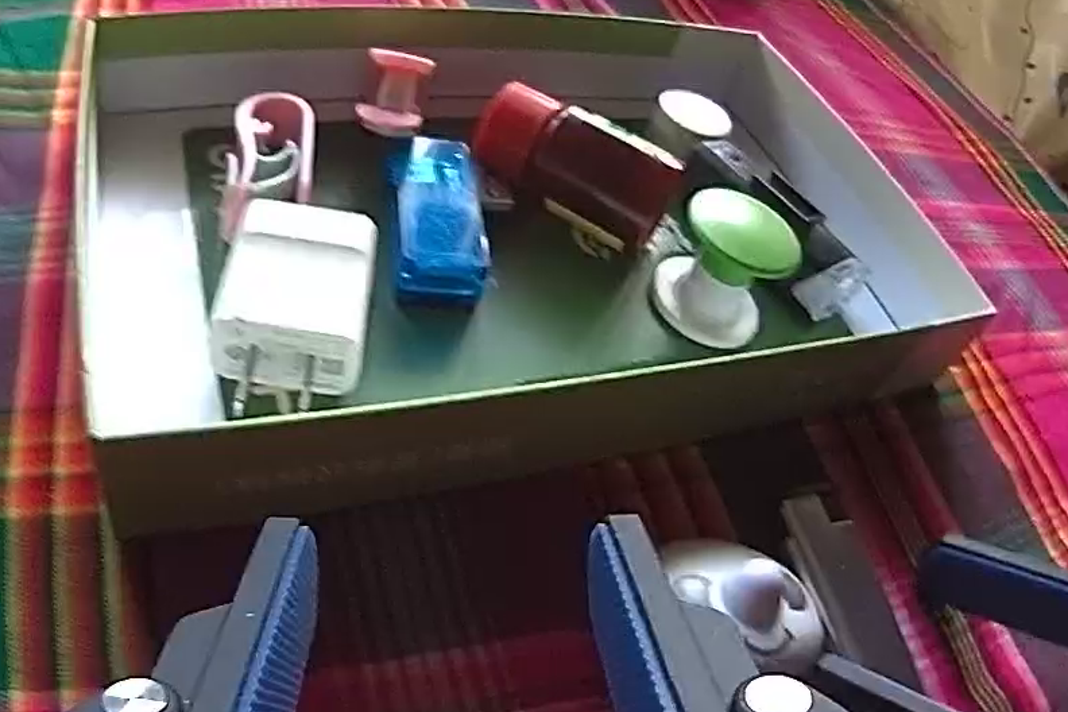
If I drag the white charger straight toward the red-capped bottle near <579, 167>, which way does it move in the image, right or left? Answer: Right
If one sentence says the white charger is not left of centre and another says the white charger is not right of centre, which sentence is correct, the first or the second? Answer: The second
